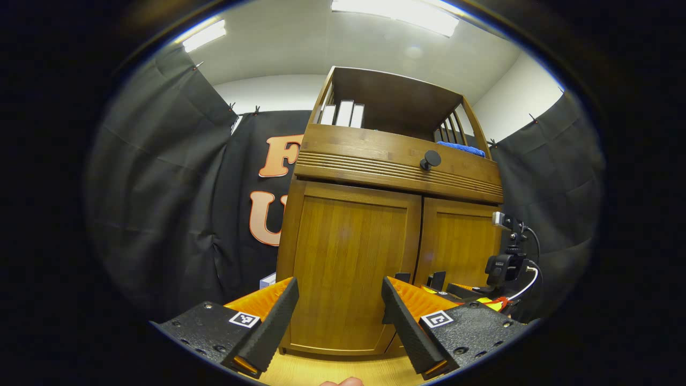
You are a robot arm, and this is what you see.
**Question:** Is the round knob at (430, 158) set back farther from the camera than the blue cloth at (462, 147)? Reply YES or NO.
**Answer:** NO

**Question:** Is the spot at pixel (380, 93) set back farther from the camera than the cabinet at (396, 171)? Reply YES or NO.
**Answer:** YES

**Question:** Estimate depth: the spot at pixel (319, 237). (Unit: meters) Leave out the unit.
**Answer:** 0.311

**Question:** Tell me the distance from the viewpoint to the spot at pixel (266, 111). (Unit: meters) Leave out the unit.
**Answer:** 1.010

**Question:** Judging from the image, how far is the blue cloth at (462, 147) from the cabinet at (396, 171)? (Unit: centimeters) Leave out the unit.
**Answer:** 25.9

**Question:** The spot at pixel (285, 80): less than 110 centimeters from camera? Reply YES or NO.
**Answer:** NO

